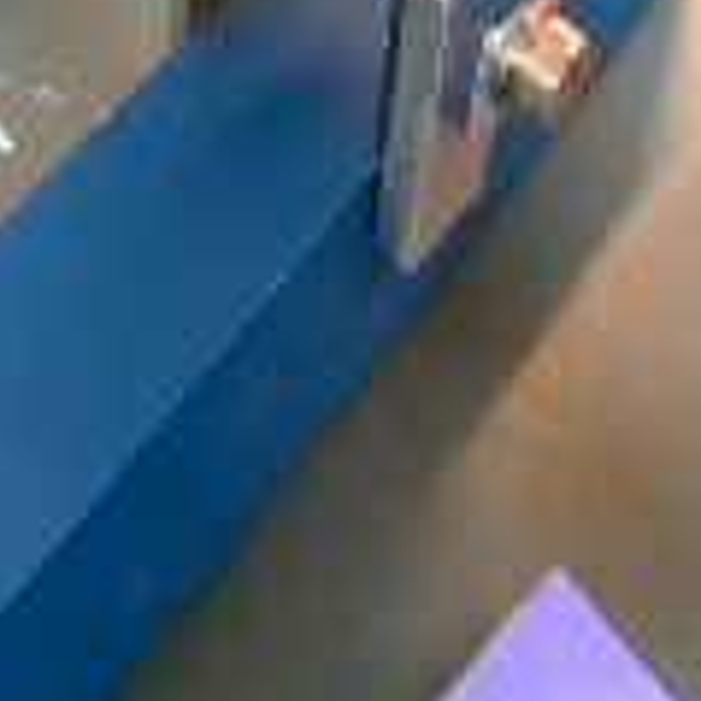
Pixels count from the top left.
The camera is separated from the spot at (586, 26) by 189 millimeters.
The spot at (627, 232) appears at a camera distance of 180 millimeters.
The spot at (698, 256) lies at a distance from the spot at (114, 409) of about 110 millimeters.
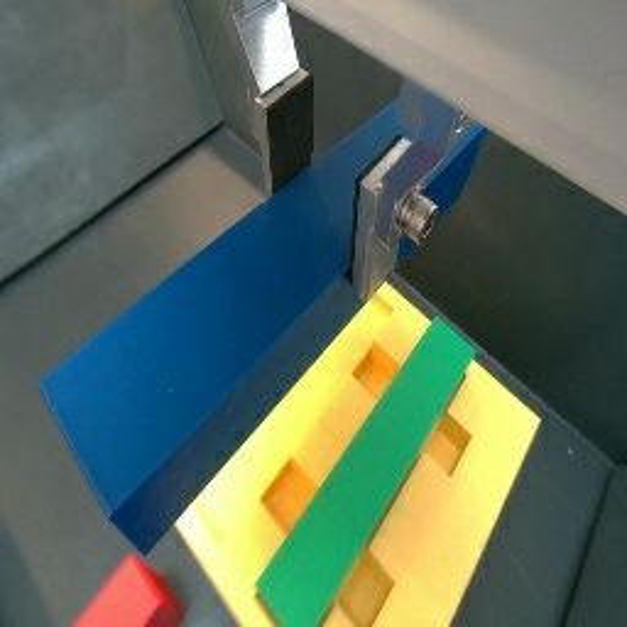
The camera is separated from the spot at (86, 268) by 415 millimeters.
The spot at (214, 351) appears at a camera distance of 120 millimeters.
The spot at (623, 410) lies at a distance from the spot at (292, 138) of about 332 millimeters.
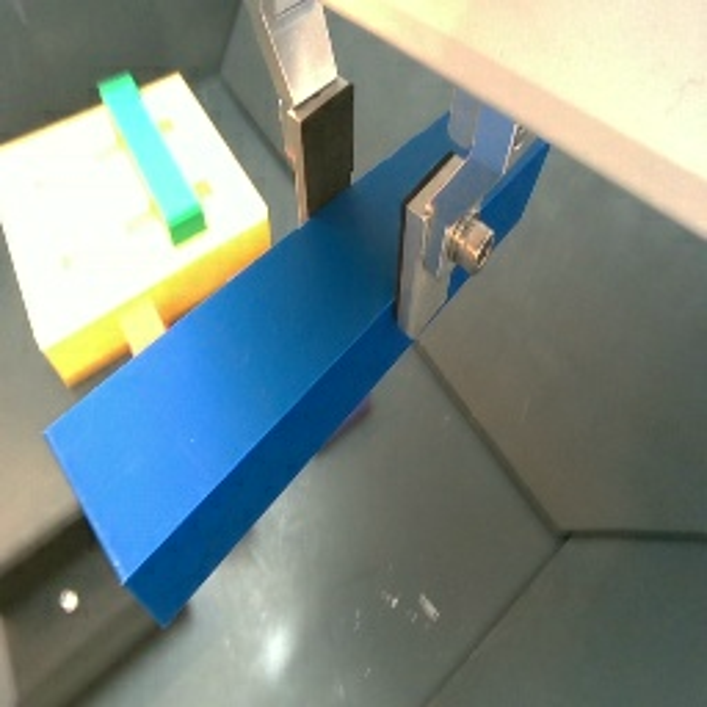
The camera is separated from the spot at (202, 523) by 99 millimeters.
The spot at (208, 636) appears at a camera distance of 328 millimeters.
The spot at (208, 636) lies at a distance from the spot at (147, 564) of about 279 millimeters.
